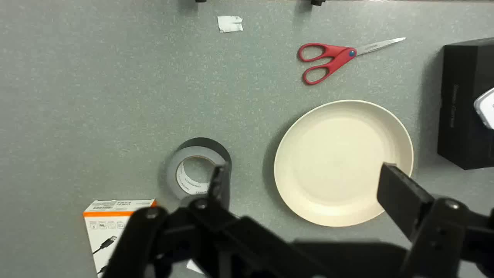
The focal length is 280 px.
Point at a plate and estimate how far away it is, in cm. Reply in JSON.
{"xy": [339, 154], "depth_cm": 54.6}
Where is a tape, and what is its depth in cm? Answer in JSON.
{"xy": [174, 172], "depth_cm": 50.8}
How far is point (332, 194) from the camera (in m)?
0.570
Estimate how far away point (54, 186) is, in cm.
58.2
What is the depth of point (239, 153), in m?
0.554
